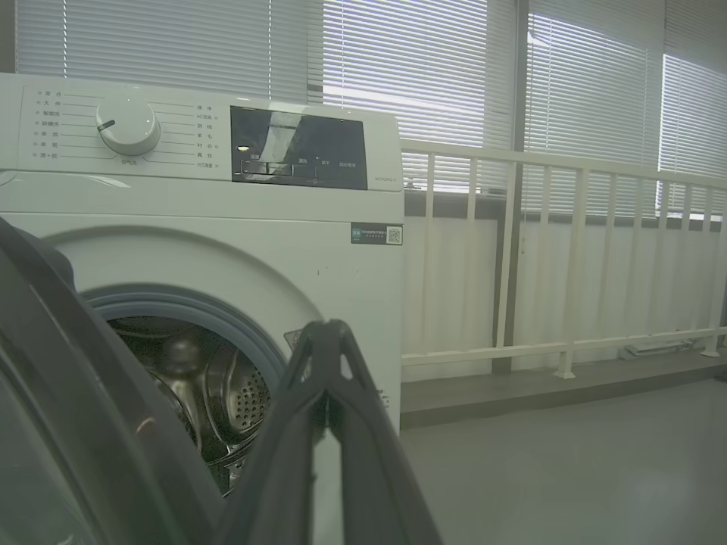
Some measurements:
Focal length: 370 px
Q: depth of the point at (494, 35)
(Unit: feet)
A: Approximately 4.6 ft.
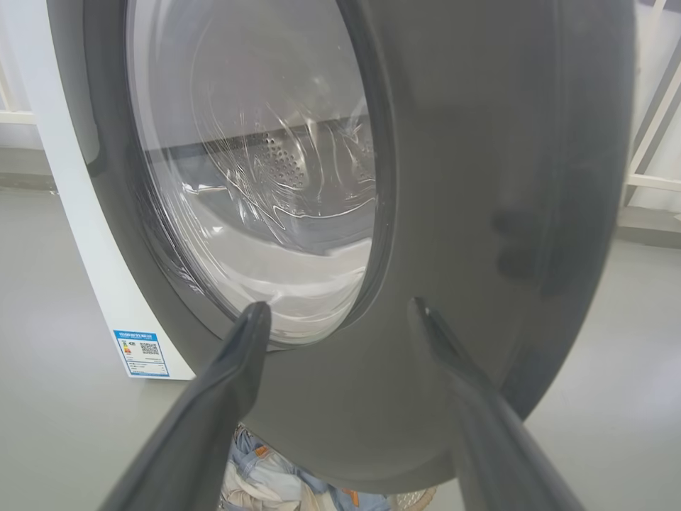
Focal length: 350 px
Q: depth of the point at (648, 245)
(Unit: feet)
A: Approximately 4.1 ft.
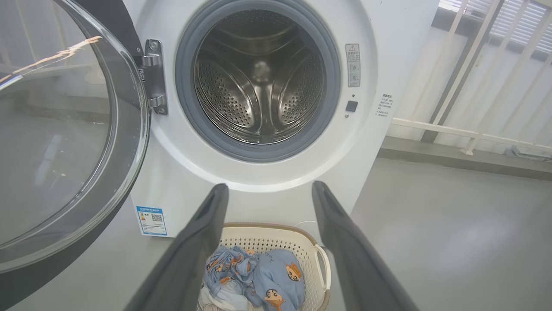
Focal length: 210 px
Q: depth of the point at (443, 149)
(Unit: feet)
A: Approximately 4.9 ft.
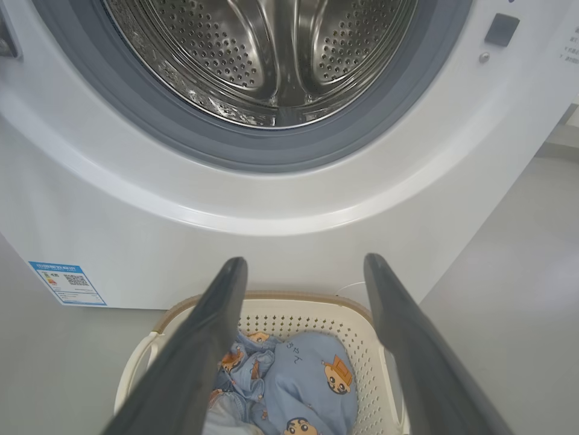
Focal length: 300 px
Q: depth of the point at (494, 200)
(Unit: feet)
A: Approximately 1.0 ft.
